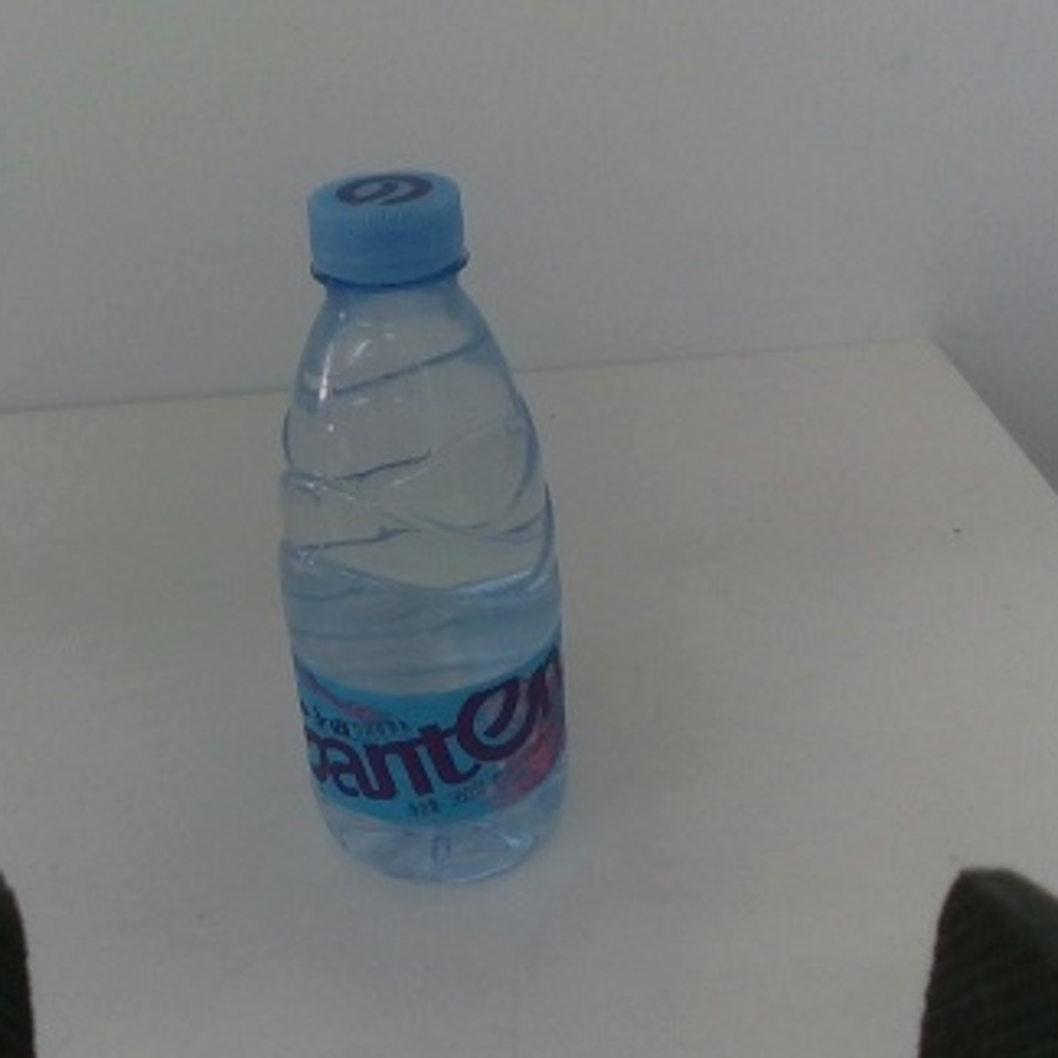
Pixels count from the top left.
| the bottle depth value (centimetres) | 31.5 |
| the bottle est. width (centimetres) | 6.1 |
| the bottle length (centimetres) | 16.6 |
